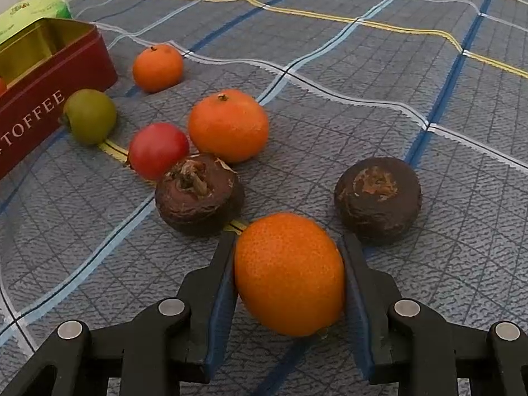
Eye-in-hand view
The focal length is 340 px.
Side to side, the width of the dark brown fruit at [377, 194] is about 35 millimetres.
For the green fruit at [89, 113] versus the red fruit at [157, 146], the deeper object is the green fruit.
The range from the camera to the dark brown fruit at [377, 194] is 132 millimetres.
